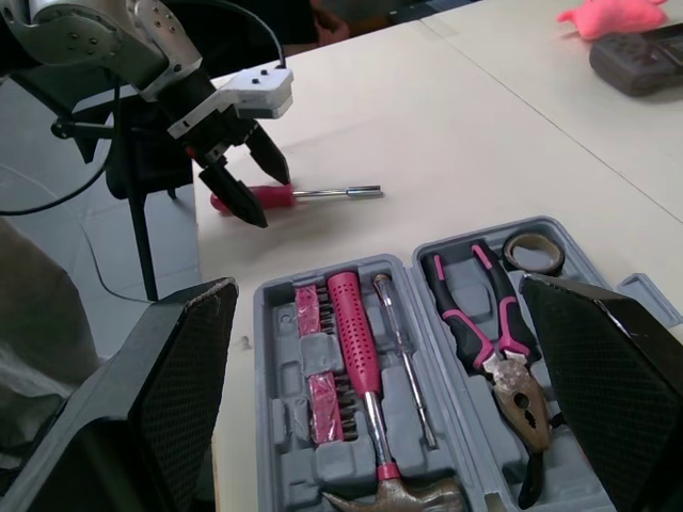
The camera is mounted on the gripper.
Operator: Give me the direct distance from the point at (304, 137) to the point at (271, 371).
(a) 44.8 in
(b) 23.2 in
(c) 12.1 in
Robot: (c)
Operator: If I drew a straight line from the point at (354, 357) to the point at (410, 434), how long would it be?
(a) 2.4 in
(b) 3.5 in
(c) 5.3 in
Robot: (a)
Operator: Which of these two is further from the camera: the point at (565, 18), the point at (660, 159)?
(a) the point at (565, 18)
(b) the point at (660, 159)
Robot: (a)
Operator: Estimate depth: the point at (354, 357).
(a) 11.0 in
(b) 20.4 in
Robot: (a)
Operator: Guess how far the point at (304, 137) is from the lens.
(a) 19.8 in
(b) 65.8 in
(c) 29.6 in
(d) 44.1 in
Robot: (a)
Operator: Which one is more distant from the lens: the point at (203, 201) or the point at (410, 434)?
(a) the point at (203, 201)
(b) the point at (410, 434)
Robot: (a)
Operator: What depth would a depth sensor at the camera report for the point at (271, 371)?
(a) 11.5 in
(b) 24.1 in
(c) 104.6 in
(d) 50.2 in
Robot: (a)
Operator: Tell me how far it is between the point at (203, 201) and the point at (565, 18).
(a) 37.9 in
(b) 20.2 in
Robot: (b)
